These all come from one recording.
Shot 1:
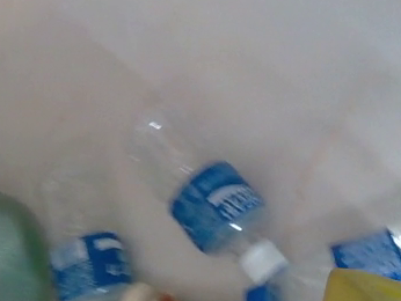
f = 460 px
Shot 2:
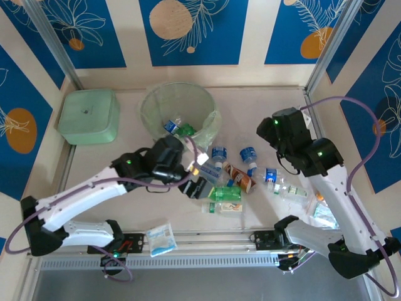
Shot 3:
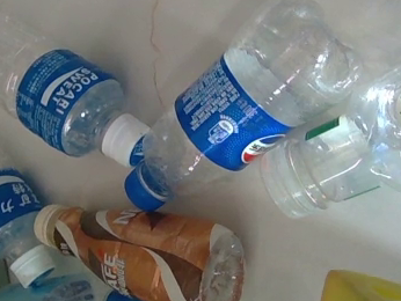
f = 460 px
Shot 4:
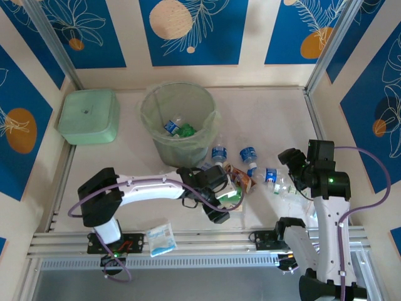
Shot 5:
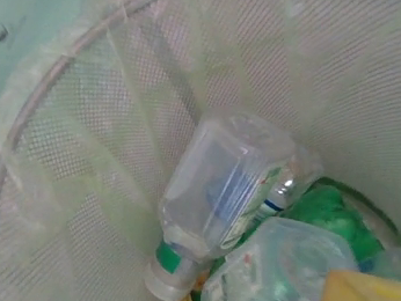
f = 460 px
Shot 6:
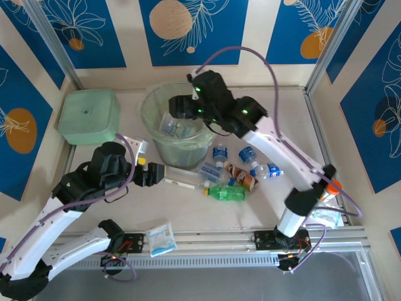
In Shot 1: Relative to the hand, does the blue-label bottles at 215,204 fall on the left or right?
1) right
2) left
1)
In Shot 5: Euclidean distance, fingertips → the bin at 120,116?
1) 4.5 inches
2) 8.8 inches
2)
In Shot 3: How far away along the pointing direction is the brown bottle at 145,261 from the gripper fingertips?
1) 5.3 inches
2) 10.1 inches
1)
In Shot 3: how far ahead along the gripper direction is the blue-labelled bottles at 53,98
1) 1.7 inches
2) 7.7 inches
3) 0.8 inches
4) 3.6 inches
2)
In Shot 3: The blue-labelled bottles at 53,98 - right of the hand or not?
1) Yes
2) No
2)
